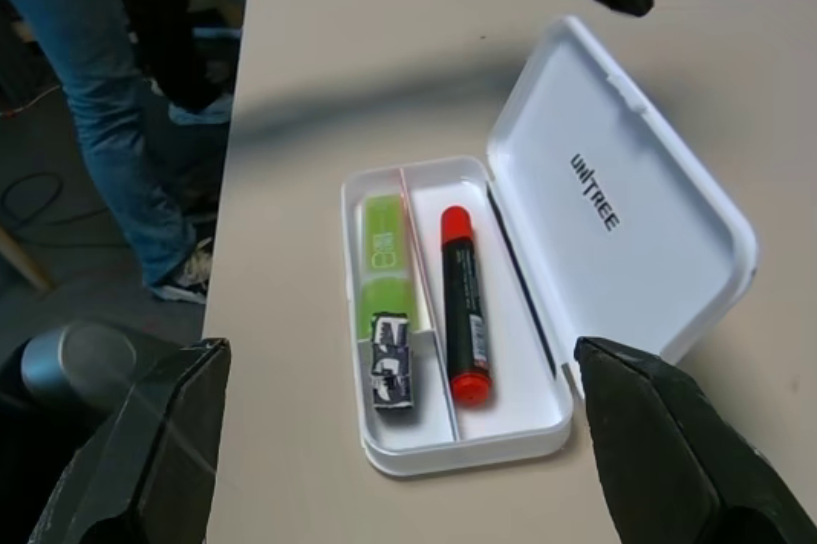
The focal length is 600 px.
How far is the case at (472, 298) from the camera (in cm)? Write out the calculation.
True size ~ 15.3 cm
Edge pixels: (356, 385), (682, 142)
Size in pixels = sqrt((682 - 356)**2 + (385 - 142)**2) = 407 px
Distance = focal length * true size / size in pixels = 600 * 15.3 / 407 = 22.6 cm
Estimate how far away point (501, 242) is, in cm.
31.0
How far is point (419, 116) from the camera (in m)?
0.417
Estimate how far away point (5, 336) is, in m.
1.331
